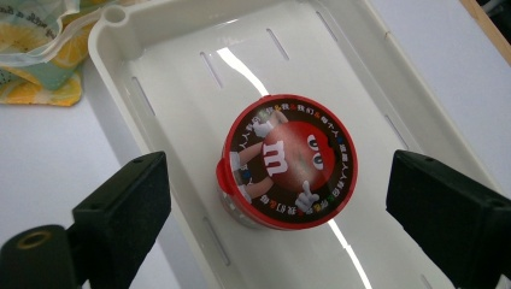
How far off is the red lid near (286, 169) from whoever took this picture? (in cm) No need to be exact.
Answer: approximately 12 centimeters
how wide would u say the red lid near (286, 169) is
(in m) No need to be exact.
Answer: approximately 0.06 meters
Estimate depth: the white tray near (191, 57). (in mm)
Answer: approximately 206 millimeters
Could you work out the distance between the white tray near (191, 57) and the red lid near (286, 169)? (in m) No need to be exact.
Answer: approximately 0.14 meters
